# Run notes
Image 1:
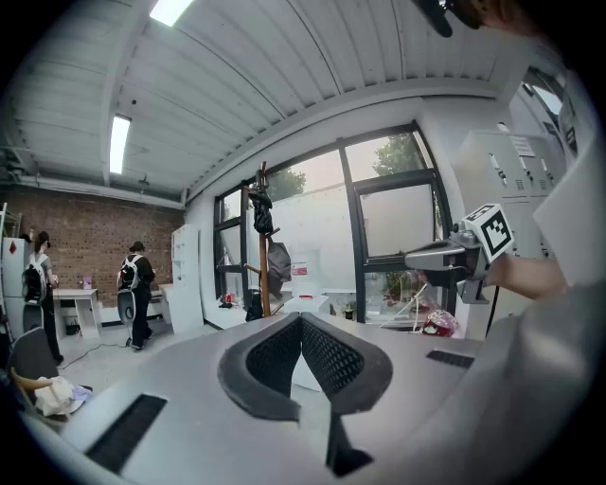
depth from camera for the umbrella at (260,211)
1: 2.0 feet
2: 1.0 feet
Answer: 1
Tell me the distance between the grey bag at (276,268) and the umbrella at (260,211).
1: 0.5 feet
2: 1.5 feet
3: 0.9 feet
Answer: 3
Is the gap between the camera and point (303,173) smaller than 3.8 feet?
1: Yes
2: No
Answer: 2
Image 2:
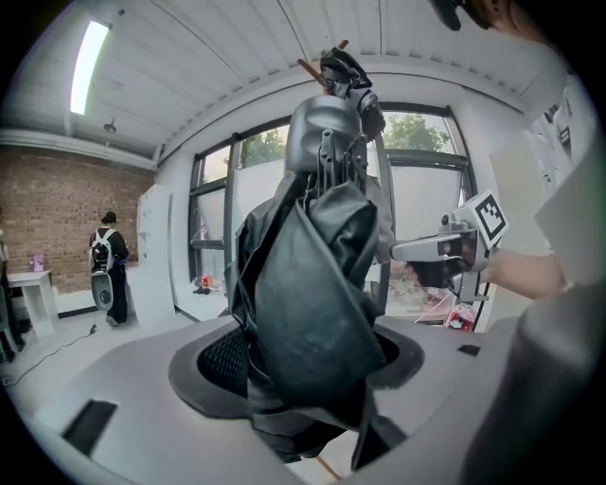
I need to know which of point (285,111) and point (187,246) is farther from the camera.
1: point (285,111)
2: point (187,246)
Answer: 2
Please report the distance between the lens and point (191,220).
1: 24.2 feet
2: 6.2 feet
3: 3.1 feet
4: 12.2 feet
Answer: 2
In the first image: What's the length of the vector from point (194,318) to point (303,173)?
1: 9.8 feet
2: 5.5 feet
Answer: 1
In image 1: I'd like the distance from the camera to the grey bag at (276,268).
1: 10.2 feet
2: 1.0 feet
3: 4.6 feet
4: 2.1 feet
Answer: 4
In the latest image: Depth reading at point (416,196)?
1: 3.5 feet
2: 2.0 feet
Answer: 1
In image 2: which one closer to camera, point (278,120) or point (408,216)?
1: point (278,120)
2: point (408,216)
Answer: 2
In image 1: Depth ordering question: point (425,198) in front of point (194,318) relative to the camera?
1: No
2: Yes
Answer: 2
